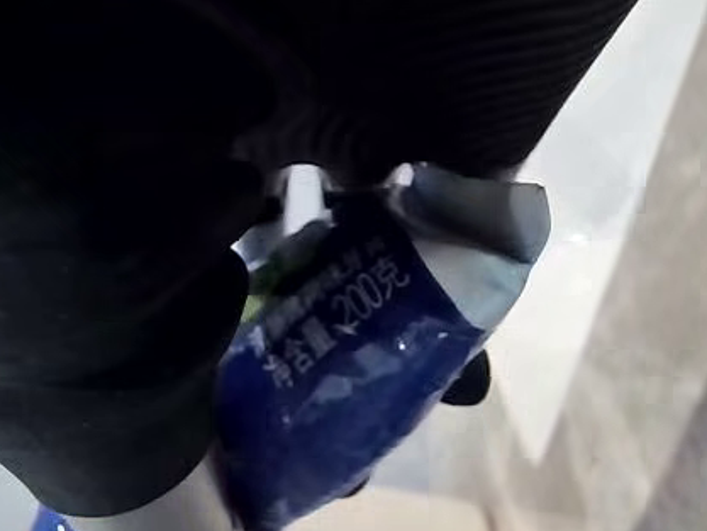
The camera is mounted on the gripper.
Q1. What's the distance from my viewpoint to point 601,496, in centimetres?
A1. Its depth is about 15.4 cm.

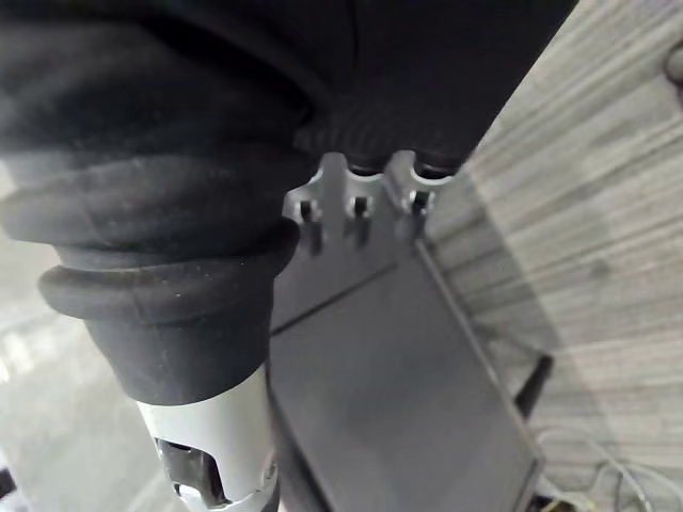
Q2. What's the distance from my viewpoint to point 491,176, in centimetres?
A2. Its depth is about 61.1 cm.

